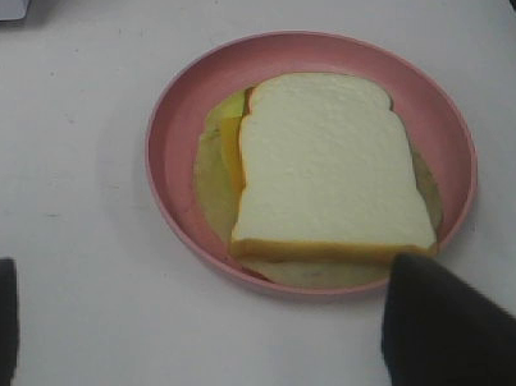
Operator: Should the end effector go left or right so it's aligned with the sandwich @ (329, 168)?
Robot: right
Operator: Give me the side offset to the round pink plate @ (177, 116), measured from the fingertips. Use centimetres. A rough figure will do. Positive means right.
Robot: -1
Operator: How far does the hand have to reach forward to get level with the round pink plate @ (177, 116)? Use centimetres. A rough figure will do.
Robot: 32
